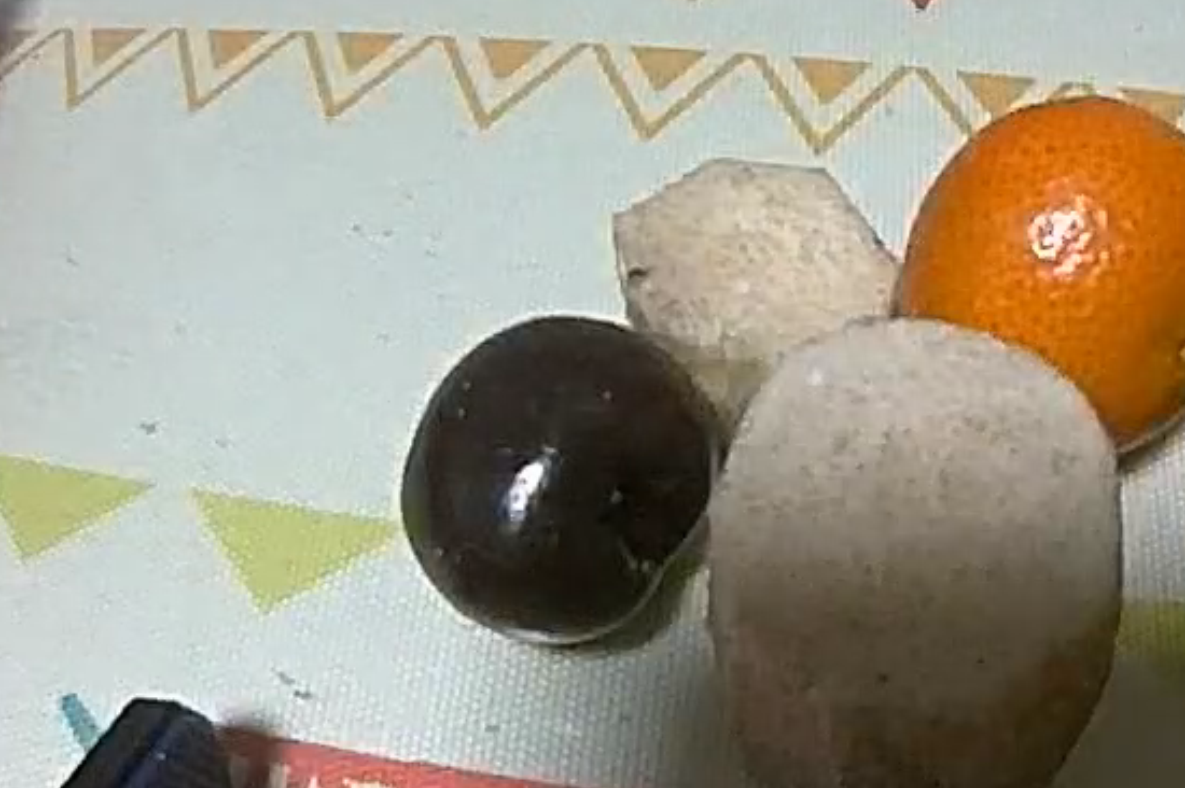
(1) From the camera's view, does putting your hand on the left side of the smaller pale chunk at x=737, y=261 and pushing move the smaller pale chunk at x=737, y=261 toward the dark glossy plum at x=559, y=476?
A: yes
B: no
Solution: B
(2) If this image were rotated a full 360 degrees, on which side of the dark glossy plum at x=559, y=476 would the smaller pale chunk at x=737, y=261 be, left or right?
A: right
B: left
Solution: A
